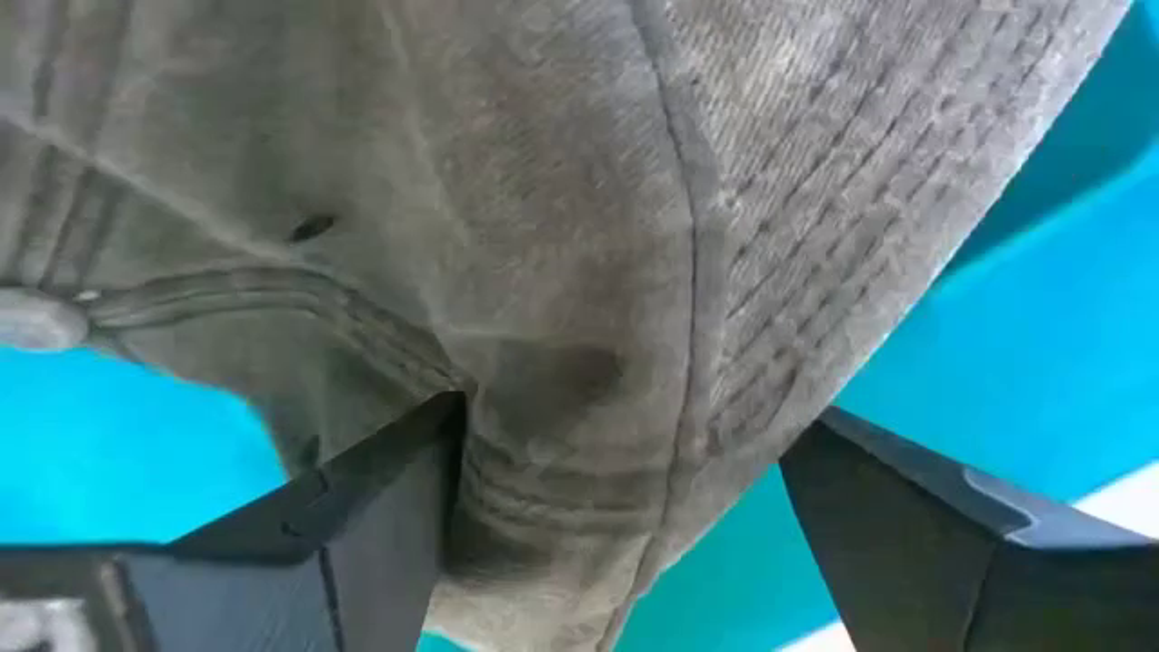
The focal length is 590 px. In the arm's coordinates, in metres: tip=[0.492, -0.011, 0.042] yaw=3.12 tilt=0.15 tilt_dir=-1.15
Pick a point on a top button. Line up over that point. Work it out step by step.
Top button: pixel (42, 323)
Spot straight below the gripper: (635, 428)
Error right in the picture ≈ -0.114 m
Error up in the picture ≈ 0.018 m
Picture right, in the arm's axes = (cos(yaw), sin(yaw)) = (cos(3.12), sin(3.12)) = (-1.000, 0.022)
Picture up, in the arm's axes = (-sin(yaw), cos(yaw)) = (-0.022, -1.000)
Move = error right × picture right + error up × picture up = -0.114 × (-1.000, 0.022) + 0.018 × (-0.022, -1.000) = (0.114, -0.021) m
Target = tip + move = (0.492, -0.011) + (0.114, -0.021) = (0.606, -0.032) m
Length of the move = √(0.114² + (-0.021)²) = 0.116 m
Lined up to begin with (within 0.02 m)? 0.116 ≥ 0.02, so no
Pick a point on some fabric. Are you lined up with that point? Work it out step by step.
Fabric: pixel (602, 210)
Spot straight below the gripper: (635, 428)
Error right in the picture ≈ -0.006 m
Error up in the picture ≈ 0.040 m
Picture right, in the arm's axes = (cos(yaw), sin(yaw)) = (cos(3.12), sin(3.12)) = (-1.000, 0.022)
Picture up, in the arm's axes = (-sin(yaw), cos(yaw)) = (-0.022, -1.000)
Move = error right × picture right + error up × picture up = -0.006 × (-1.000, 0.022) + 0.040 × (-0.022, -1.000) = (0.005, -0.040) m
Target = tip + move = (0.492, -0.011) + (0.005, -0.040) = (0.497, -0.051) m
Length of the move = √(0.005² + (-0.040)²) = 0.040 m
Lined up (within 0.02 m)? 0.040 ≥ 0.02, so no
